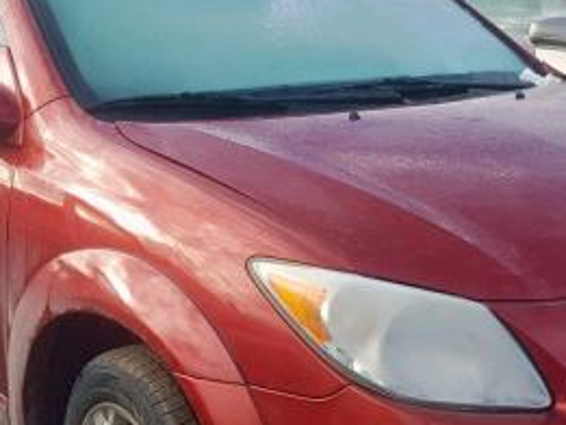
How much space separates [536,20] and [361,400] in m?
4.95

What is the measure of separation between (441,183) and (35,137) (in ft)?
3.18

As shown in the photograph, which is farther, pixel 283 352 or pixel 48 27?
pixel 48 27

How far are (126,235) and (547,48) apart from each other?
469 cm

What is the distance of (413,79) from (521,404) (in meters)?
1.44

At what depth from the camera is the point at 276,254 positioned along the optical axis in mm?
2668

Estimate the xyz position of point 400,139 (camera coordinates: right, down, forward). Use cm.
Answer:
(26, -16, 317)

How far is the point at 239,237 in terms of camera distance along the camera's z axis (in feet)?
8.96

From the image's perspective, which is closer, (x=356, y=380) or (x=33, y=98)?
(x=356, y=380)

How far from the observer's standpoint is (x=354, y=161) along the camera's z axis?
2987 millimetres

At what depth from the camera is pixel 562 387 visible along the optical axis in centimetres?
253

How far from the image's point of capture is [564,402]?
2.52 meters

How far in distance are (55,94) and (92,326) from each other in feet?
1.86

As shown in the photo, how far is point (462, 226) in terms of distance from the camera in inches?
108

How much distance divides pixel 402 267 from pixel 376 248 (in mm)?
67

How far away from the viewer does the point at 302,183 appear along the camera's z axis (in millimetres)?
2855

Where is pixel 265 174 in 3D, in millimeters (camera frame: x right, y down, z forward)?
(-35, -76, 2893)

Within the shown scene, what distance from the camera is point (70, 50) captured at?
3.43 metres

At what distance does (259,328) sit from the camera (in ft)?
8.63

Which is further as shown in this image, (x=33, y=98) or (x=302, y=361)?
(x=33, y=98)

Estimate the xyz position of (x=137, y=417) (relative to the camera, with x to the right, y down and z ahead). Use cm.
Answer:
(-30, 42, 288)
